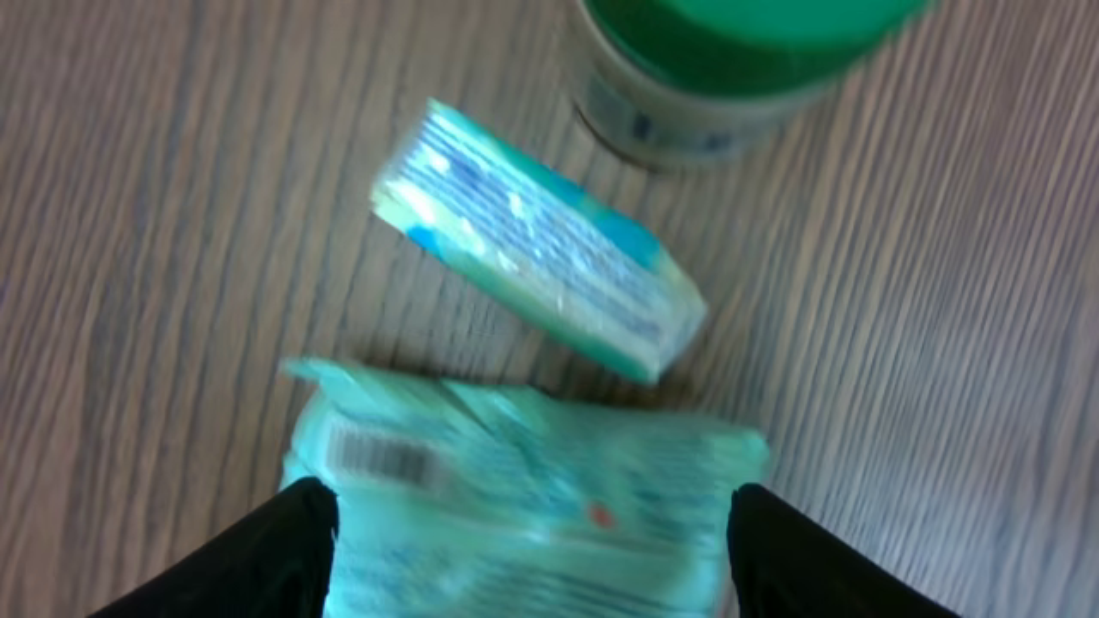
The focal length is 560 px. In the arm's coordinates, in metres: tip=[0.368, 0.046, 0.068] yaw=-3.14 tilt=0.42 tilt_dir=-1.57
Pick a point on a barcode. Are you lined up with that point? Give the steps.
Barcode: pixel (387, 457)
Spot straight below the gripper: (545, 433)
Offset right in the image ≈ -0.042 m
Offset up in the image ≈ -0.006 m
Image right, in the arm's axes = (cos(yaw), sin(yaw)) = (cos(-3.14), sin(-3.14)) = (-1.000, -0.002)
Image up, in the arm's axes = (-sin(yaw), cos(yaw)) = (0.002, -1.000)
Move = offset right × image right + offset up × image up = -0.042 × (-1.000, -0.002) + (-0.006) × (0.002, -1.000) = (0.042, 0.006) m
New position = tip + move = (0.368, 0.046) + (0.042, 0.006) = (0.410, 0.052) m
Length of the move = √(0.042² + 0.006²) = 0.042 m
Lined up (within 0.02 m)? 0.042 ≥ 0.02, so no
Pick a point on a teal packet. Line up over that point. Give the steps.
Teal packet: pixel (577, 268)
Spot straight below the gripper: (545, 433)
Offset right in the image ≈ 0.007 m
Offset up in the image ≈ 0.043 m
Image right, in the arm's axes = (cos(yaw), sin(yaw)) = (cos(-3.14), sin(-3.14)) = (-1.000, -0.002)
Image up, in the arm's axes = (-sin(yaw), cos(yaw)) = (0.002, -1.000)
Move = offset right × image right + offset up × image up = 0.007 × (-1.000, -0.002) + 0.043 × (0.002, -1.000) = (-0.007, -0.043) m
New position = tip + move = (0.368, 0.046) + (-0.007, -0.043) = (0.361, 0.003) m
Length of the move = √((-0.007)² + (-0.043)²) = 0.044 m
Lined up before the move (within 0.02 m)? 0.044 ≥ 0.02, so no
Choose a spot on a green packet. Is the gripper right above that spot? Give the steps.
Green packet: pixel (536, 505)
Spot straight below the gripper: (545, 433)
Offset right in the image ≈ -0.002 m
Offset up in the image ≈ -0.019 m
Image right, in the arm's axes = (cos(yaw), sin(yaw)) = (cos(-3.14), sin(-3.14)) = (-1.000, -0.002)
Image up, in the arm's axes = (-sin(yaw), cos(yaw)) = (0.002, -1.000)
Move = offset right × image right + offset up × image up = -0.002 × (-1.000, -0.002) + (-0.019) × (0.002, -1.000) = (0.002, 0.019) m
New position = tip + move = (0.368, 0.046) + (0.002, 0.019) = (0.370, 0.065) m
Length of the move = √(0.002² + 0.019²) = 0.019 m
Lined up (within 0.02 m)? 0.019 < 0.02, so yes
